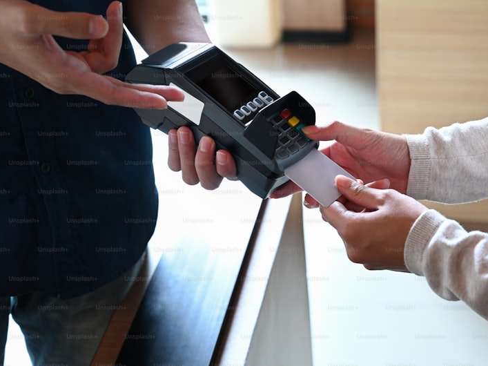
Input: Tell me if the white credit card at <317, 177> would slide into a 0.03 m opening without touching the sides. Reply YES or NO.
Output: NO
